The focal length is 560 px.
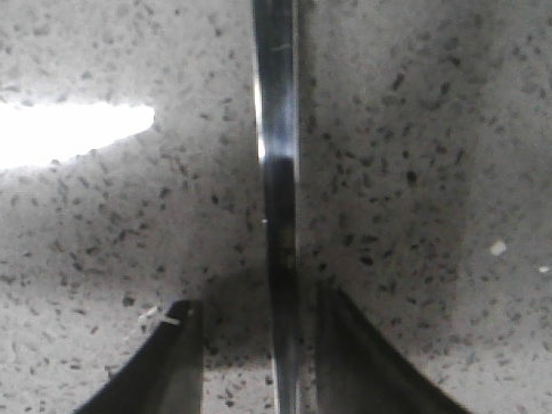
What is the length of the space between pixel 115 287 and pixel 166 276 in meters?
0.011

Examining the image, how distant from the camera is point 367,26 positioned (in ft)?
0.352

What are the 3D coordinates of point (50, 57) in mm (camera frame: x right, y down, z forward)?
(-42, -28, 104)

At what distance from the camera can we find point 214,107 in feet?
0.361

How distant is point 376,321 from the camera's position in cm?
13.2

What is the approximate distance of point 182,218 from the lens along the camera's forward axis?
0.118 meters

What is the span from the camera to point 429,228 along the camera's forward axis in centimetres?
12.5

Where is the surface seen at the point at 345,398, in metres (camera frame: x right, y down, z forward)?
(0.011, 0.031, 0.093)

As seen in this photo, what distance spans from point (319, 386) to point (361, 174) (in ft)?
0.145

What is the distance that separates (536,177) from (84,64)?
3.77 inches

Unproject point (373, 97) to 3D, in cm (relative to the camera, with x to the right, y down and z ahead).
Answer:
(2.0, -2.2, 11.3)

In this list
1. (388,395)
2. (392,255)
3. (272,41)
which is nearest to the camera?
(388,395)

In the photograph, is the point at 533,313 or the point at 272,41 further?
the point at 533,313

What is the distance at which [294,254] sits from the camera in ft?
0.405

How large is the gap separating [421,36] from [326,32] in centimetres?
1.9

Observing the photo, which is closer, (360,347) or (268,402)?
(360,347)

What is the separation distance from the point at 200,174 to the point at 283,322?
40 mm

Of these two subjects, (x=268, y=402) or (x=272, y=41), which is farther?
(x=268, y=402)

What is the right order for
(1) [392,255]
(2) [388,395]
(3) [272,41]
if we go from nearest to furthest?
1. (2) [388,395]
2. (3) [272,41]
3. (1) [392,255]

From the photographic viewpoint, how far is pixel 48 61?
0.341ft

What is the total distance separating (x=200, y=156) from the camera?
0.114 meters

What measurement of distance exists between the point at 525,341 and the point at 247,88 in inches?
3.55

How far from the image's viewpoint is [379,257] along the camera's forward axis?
0.126 m
